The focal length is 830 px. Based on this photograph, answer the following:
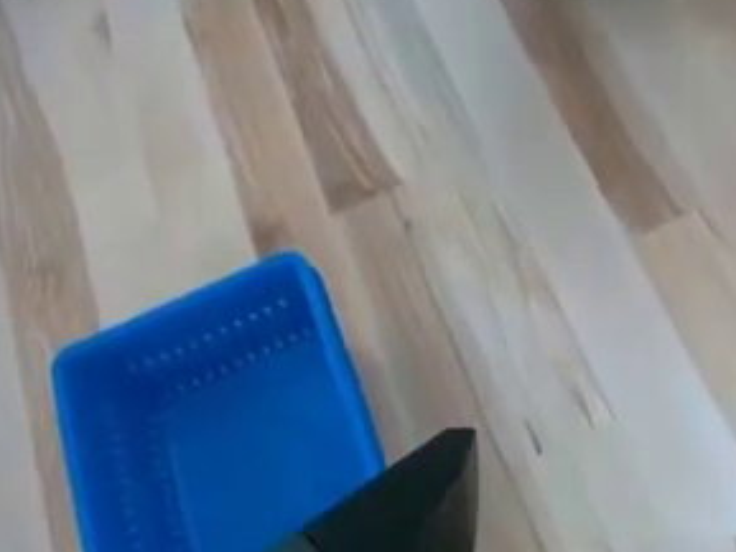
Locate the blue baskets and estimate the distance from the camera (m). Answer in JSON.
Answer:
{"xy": [217, 433], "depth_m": 0.406}

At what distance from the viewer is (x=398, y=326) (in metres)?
0.408

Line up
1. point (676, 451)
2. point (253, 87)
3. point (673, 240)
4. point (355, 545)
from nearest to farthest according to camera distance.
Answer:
point (355, 545)
point (676, 451)
point (673, 240)
point (253, 87)

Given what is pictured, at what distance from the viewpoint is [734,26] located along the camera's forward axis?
42.2cm

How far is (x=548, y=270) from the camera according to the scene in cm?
39.6

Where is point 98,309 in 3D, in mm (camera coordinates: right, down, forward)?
(-135, 18, 467)

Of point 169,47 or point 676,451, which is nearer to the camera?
point 676,451

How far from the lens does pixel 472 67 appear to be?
462 mm

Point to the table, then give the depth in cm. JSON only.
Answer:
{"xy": [630, 451], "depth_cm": 34.7}

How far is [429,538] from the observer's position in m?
0.081

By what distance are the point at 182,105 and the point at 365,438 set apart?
0.264 metres

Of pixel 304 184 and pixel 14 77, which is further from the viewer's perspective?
pixel 14 77

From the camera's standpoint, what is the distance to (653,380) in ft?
1.171

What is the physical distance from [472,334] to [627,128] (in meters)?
0.136

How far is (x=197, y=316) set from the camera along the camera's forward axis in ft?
1.229

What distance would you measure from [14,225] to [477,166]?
0.260m

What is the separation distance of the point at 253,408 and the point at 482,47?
23.0cm

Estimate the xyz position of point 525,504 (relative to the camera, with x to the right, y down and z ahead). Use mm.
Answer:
(68, 100, 352)

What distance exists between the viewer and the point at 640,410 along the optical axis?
1.158 feet
